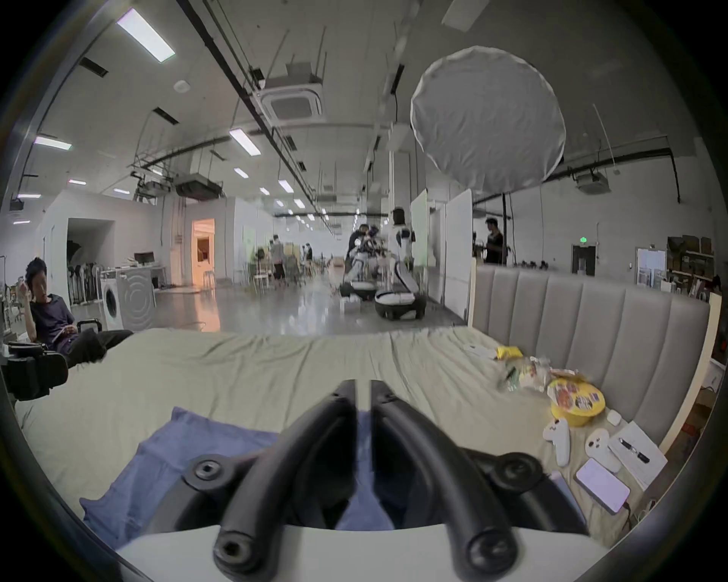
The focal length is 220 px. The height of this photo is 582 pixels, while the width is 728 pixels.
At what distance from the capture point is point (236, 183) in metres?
6.065

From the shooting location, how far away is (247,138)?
320.3 cm

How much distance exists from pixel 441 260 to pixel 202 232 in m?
7.242

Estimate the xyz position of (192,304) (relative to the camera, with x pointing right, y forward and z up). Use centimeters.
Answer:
(-368.9, 364.2, -27.0)

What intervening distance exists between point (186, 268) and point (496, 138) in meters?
8.081

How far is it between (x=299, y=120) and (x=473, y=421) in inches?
163.63

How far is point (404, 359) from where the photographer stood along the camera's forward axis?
2.519 feet

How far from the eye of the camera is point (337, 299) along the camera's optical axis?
167.08 inches

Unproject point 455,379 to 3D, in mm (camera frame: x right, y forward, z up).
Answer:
(288, 603, -279)

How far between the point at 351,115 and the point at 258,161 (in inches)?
136.73

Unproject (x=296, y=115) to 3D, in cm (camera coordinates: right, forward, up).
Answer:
(-109.5, 258.5, 283.2)

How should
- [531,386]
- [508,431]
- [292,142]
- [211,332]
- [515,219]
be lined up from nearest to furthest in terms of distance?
[508,431], [531,386], [211,332], [292,142], [515,219]

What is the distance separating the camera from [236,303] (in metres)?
3.888

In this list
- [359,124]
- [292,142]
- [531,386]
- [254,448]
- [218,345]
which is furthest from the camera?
[292,142]

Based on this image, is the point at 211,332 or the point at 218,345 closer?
the point at 218,345

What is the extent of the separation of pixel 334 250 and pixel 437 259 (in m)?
4.315

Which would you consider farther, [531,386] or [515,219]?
[515,219]

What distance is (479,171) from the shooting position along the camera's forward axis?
0.956 meters

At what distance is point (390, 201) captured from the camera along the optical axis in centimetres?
581.6

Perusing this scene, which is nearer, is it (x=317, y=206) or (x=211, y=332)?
(x=211, y=332)

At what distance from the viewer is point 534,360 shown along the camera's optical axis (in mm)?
591

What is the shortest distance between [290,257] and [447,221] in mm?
4389

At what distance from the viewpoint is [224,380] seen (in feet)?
1.784
